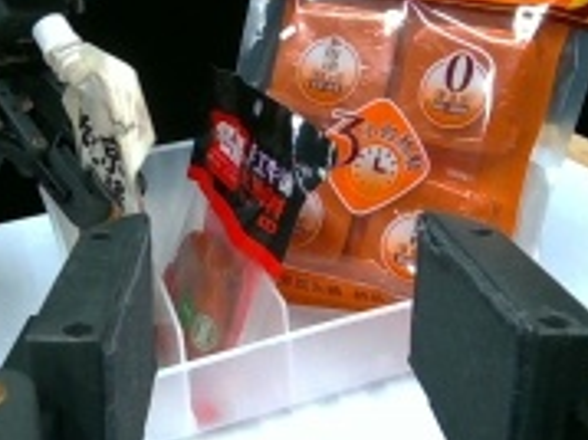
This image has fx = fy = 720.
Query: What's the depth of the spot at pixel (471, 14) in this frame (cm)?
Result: The depth is 36.0 cm.
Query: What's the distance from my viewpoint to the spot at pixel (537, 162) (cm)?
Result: 35.9 cm from the camera.
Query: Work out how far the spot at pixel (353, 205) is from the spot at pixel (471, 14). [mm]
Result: Looks like 111 mm.
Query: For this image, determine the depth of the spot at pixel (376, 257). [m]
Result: Looks like 0.377 m.
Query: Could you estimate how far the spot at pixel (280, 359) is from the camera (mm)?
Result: Its depth is about 318 mm.
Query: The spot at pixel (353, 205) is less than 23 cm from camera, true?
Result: Nope.
